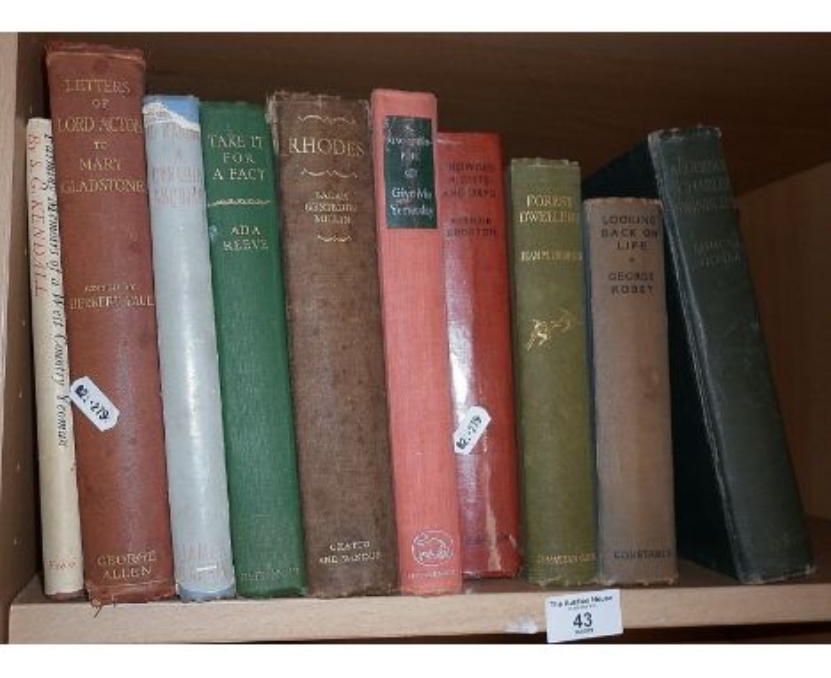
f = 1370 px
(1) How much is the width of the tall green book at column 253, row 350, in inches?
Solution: approximately 1.1 in
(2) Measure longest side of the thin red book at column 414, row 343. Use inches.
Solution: approximately 8.8 in
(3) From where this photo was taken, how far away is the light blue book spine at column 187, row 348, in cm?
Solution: approximately 60.4 cm
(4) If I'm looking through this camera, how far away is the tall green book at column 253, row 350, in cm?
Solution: approximately 60.7 cm
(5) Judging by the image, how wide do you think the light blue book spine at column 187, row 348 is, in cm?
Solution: approximately 2.5 cm
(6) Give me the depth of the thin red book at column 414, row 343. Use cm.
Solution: approximately 61.7 cm
